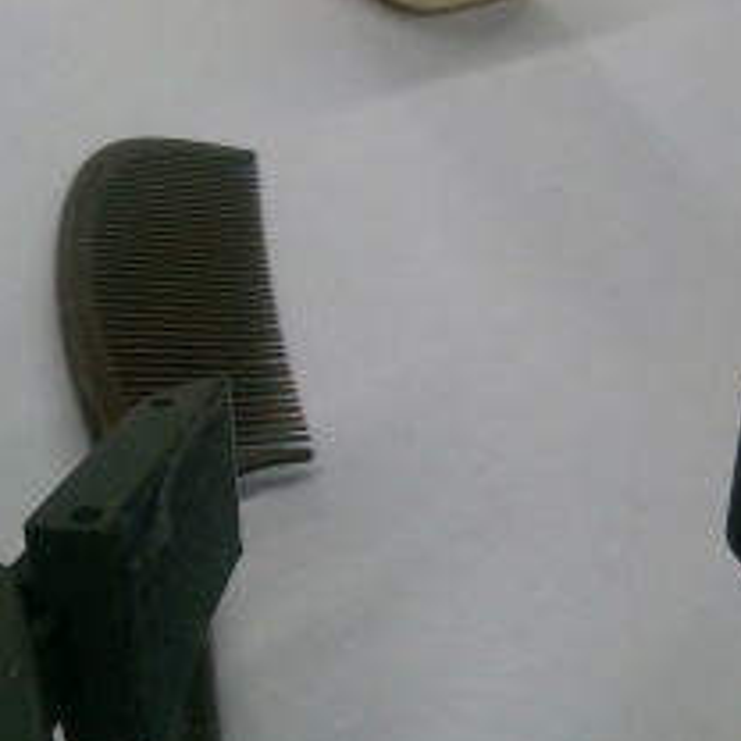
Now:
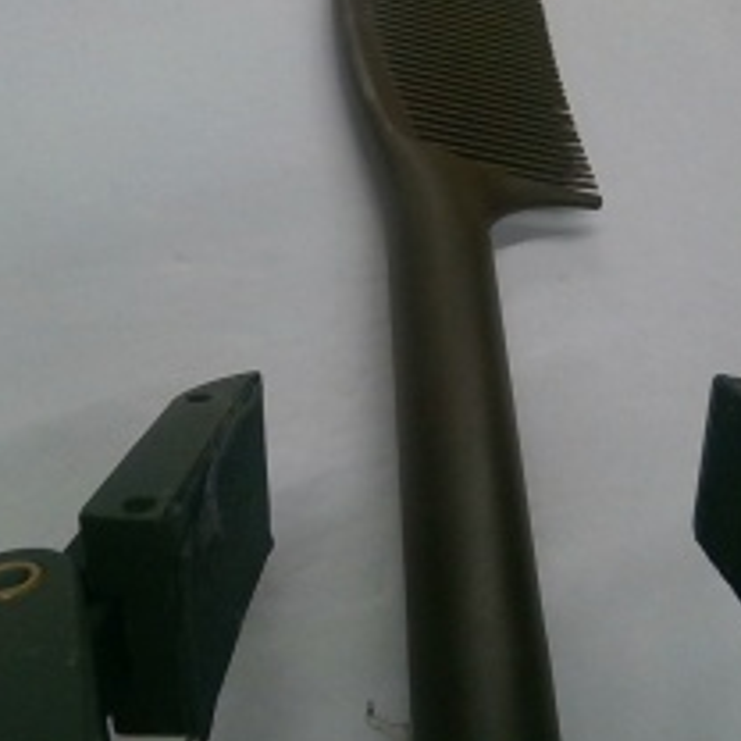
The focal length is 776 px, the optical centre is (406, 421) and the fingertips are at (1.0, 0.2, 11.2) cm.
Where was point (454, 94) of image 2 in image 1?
[166, 342]
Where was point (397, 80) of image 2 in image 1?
[104, 336]
